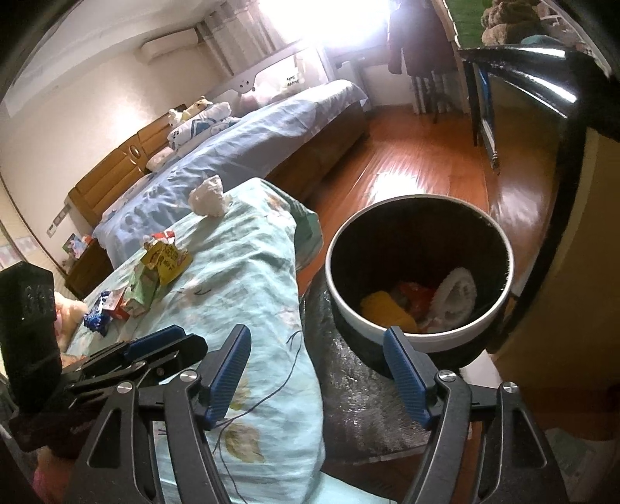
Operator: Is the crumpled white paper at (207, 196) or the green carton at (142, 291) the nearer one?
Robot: Of the two, the crumpled white paper at (207, 196) and the green carton at (142, 291), the one nearest the camera is the green carton.
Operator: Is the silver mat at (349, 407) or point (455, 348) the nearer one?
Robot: Of the two, the silver mat at (349, 407) and point (455, 348), the one nearest the camera is point (455, 348).
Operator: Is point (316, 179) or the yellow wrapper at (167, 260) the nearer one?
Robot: Of the two, point (316, 179) and the yellow wrapper at (167, 260), the one nearest the camera is the yellow wrapper at (167, 260).
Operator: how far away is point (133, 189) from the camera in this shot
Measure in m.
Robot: The distance between the lens and point (133, 189) is 1.704 m.
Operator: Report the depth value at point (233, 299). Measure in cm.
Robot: The distance between the lens and point (233, 299) is 22.1 cm.
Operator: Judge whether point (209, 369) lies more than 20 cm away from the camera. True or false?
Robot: False
